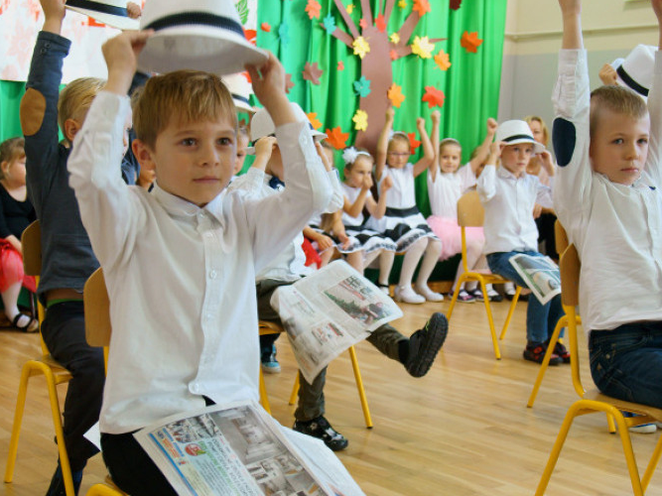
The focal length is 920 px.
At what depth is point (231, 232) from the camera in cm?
151

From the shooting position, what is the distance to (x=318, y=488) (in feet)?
4.24

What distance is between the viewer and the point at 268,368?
12.5 ft

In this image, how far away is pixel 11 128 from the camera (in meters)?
4.61

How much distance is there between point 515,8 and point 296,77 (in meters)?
2.34

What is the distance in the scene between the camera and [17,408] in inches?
92.9

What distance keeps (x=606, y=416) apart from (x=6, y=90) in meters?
3.20

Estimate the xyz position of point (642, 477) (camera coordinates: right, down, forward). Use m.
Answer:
(0.85, 0.63, 2.49)

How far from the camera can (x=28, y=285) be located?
4301 millimetres

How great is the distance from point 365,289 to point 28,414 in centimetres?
125

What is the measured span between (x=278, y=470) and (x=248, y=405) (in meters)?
0.14

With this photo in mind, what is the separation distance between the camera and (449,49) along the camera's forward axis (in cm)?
665

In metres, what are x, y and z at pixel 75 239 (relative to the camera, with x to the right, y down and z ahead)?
(-0.62, -0.02, 2.24)

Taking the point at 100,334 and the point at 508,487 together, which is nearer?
the point at 100,334

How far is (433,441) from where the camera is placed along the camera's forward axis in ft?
9.51

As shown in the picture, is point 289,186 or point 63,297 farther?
point 63,297

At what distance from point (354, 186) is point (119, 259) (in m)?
4.47

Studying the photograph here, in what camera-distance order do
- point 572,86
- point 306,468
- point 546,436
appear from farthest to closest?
point 546,436
point 572,86
point 306,468

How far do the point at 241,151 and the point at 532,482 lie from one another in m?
1.37

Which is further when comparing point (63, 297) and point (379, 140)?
point (379, 140)

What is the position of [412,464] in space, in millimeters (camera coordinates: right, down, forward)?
(238, 634, 2665)

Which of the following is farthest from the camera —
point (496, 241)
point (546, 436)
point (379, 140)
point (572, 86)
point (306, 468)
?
point (379, 140)

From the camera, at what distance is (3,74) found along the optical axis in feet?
14.7
